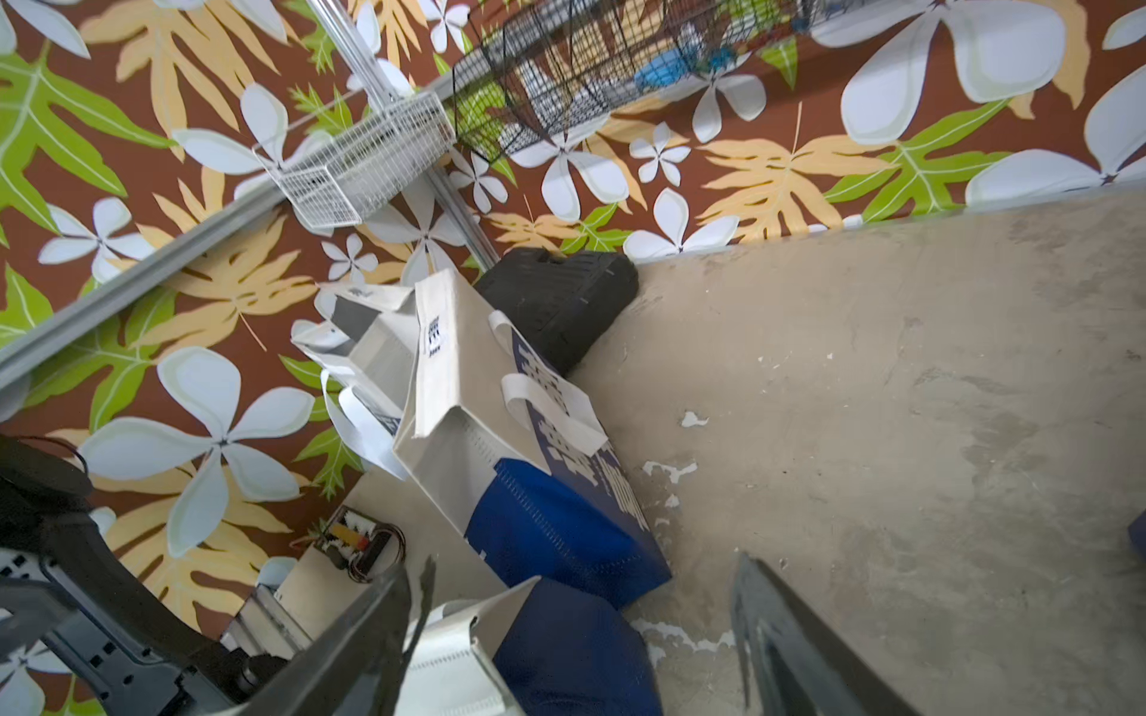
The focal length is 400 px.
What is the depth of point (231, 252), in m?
0.610
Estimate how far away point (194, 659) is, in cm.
35.0
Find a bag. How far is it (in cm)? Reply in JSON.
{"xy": [531, 431], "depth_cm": 27.6}
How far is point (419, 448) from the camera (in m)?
0.237
